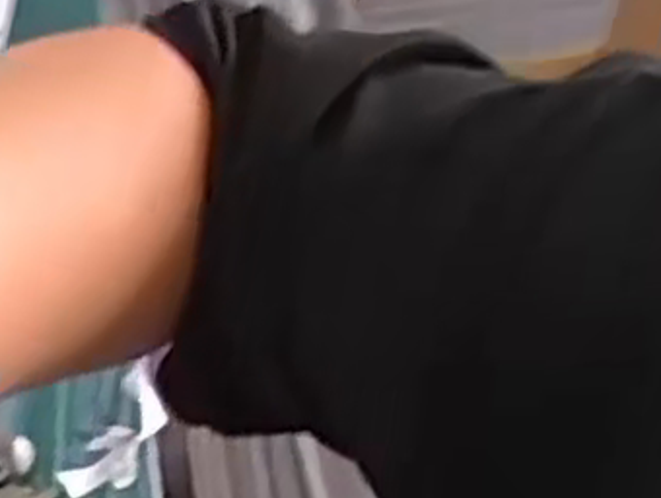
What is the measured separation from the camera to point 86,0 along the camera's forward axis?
1508 millimetres

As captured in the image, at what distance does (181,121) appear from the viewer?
358mm

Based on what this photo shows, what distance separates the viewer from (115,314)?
1.157 ft

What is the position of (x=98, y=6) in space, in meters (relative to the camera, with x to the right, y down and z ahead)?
(-0.258, -0.269, 1.522)

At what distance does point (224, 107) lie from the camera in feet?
1.164

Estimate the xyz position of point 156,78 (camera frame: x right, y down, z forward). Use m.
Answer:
(-0.047, -0.045, 0.365)

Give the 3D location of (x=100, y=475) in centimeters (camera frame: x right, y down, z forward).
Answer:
(-12.1, 11.9, 70.6)

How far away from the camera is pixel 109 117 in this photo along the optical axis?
0.354m

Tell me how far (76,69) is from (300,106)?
0.200 feet

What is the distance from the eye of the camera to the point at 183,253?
359 millimetres

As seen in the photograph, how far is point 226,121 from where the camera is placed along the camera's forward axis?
352 millimetres

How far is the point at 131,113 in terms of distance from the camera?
0.355 metres

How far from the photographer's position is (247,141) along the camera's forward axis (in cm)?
34.8
